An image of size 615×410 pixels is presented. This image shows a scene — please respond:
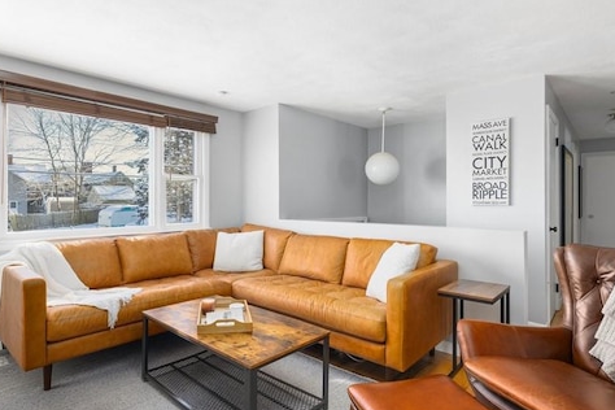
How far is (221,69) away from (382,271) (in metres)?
2.09

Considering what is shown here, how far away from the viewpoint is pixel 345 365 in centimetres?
268

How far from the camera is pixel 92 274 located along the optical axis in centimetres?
282

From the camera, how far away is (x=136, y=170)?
12.0 feet

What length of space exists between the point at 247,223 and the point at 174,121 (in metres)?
1.47

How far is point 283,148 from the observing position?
4304 millimetres

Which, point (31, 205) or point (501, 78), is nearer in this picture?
point (31, 205)

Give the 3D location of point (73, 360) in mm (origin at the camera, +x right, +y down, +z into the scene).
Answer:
(-1711, 1131, 2542)

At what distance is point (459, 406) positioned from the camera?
4.63ft

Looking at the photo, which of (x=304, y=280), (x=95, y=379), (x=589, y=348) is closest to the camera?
(x=589, y=348)

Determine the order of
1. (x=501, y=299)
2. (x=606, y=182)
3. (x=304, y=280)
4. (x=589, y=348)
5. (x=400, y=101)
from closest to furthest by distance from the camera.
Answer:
1. (x=589, y=348)
2. (x=501, y=299)
3. (x=304, y=280)
4. (x=400, y=101)
5. (x=606, y=182)

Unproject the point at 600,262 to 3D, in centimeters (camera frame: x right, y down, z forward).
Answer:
(139, 28, 193)

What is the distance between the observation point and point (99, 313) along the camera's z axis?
7.46 feet

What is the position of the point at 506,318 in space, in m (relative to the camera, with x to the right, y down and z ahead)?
(1.39, 0.81, 2.77)

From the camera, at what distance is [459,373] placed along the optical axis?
2.58 metres

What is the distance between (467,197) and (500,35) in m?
1.60

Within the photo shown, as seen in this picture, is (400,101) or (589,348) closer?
(589,348)

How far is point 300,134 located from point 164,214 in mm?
1868

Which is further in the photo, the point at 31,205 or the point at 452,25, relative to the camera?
the point at 31,205

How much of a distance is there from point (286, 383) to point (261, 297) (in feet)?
2.70

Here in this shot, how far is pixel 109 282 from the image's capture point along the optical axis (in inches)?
115

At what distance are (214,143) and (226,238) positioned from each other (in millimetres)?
1218

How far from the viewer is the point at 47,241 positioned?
2809 millimetres
